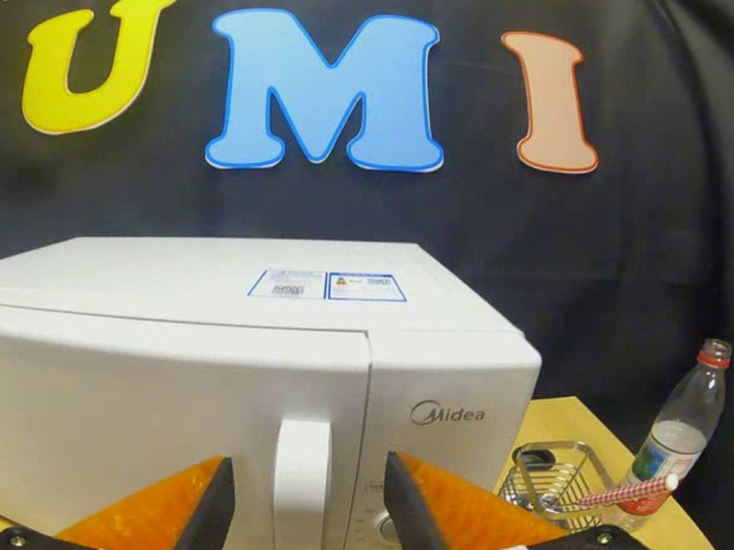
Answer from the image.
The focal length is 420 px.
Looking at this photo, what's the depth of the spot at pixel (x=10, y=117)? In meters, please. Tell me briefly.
The spot at pixel (x=10, y=117) appears at a camera distance of 0.472 meters.
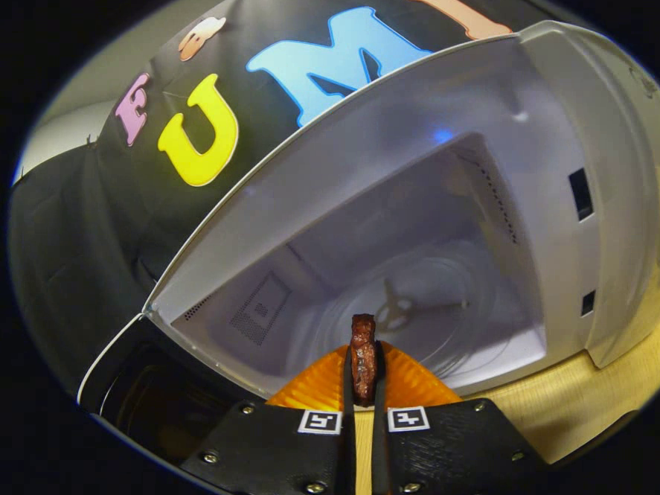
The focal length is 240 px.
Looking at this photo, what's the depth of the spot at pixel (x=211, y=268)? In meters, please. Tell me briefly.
The spot at pixel (x=211, y=268) appears at a camera distance of 0.119 meters.
